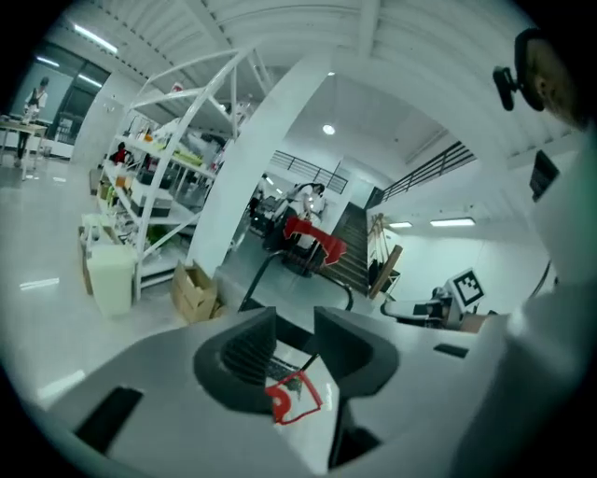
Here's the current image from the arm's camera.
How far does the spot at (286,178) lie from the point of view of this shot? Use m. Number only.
6.730

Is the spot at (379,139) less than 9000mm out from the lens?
Yes

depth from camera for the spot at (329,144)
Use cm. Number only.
635.9

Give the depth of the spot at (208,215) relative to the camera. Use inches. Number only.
38.4

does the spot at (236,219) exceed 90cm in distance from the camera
Yes

